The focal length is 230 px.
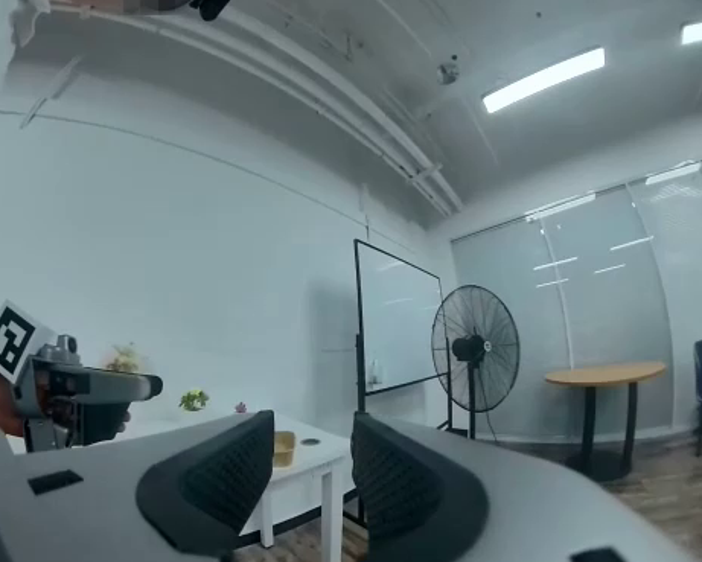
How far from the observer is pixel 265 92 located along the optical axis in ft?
5.326

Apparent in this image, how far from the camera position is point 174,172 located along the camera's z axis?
0.944 metres

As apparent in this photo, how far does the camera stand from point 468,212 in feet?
9.387

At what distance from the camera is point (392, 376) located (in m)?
1.345

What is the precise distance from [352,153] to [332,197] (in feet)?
2.780

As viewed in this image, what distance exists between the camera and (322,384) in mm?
1321

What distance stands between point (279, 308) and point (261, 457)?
121.7 centimetres

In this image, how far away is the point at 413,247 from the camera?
8.980 feet

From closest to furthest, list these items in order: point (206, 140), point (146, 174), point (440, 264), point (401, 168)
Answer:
point (146, 174), point (206, 140), point (401, 168), point (440, 264)

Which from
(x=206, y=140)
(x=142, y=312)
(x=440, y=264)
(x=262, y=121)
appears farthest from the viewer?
(x=440, y=264)

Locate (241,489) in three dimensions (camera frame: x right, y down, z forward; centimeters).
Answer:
(-3.8, 7.8, 6.0)

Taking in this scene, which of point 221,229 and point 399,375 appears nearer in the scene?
point 221,229

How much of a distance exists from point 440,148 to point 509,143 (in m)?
0.897

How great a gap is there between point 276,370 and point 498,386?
1.353m

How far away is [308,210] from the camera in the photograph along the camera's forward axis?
63.06 inches

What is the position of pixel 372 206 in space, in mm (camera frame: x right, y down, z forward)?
(223, -749, 2285)

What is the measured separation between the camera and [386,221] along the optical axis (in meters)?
2.421

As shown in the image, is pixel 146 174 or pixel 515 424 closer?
pixel 146 174

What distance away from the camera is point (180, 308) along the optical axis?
0.847 m

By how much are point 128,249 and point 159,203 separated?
0.280 m

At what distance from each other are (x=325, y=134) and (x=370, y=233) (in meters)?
1.085

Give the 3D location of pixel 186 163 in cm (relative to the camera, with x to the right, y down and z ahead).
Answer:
(-87.7, -66.9, 100.2)

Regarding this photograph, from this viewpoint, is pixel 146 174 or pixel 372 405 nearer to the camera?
pixel 146 174
